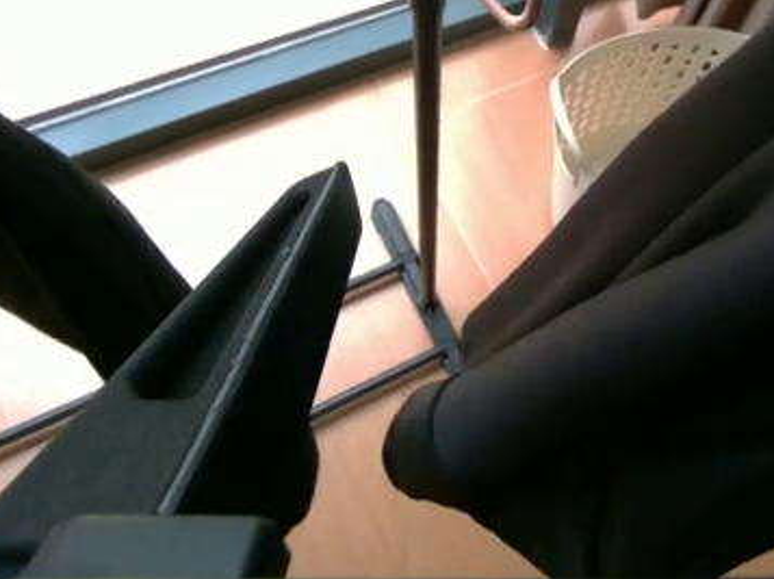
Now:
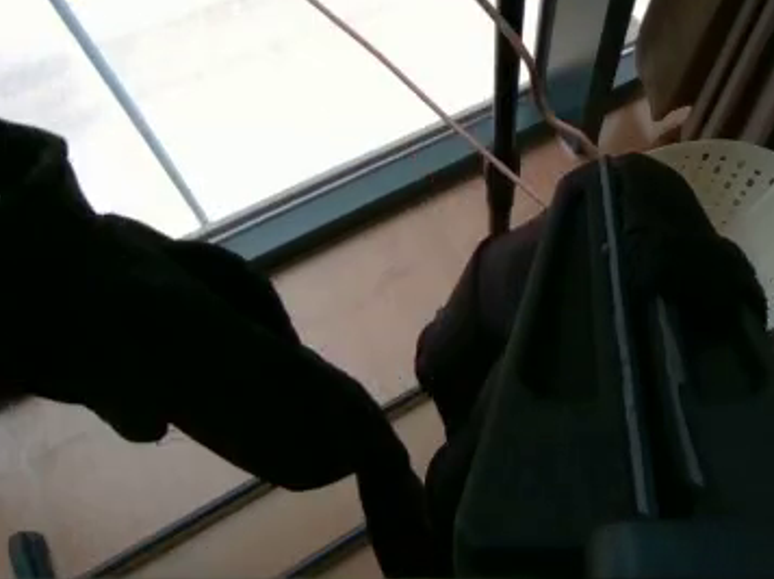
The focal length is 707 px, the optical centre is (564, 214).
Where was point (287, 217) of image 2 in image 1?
[208, 82]
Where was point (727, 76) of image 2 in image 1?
out of view
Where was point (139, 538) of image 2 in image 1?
[4, 428]
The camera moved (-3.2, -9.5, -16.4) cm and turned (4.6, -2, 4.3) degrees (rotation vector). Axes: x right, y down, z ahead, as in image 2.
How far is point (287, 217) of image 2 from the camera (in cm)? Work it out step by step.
Match in image 1: (208, 82)
Lens distortion: small
With the camera's turn undone = (208, 82) rotated by (-4.6, 2, -4.3) degrees = (235, 167)
Shift in x = 235 - 287 = -52 px
Pixels from centre = 235 - 564 = -329 px
Depth = (focal length · move right - pixels from centre · move ahead) / shift = (707 · (-3.2) - (-329) · (-16.4)) / (-52) = (-2262.4 - 5395.6) / (-52) = -7658 / (-52) = 147.3 cm
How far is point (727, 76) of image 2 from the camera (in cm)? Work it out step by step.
Match in image 1: out of view, so can't triangulate
Depth by eye ≈ 161.5 cm
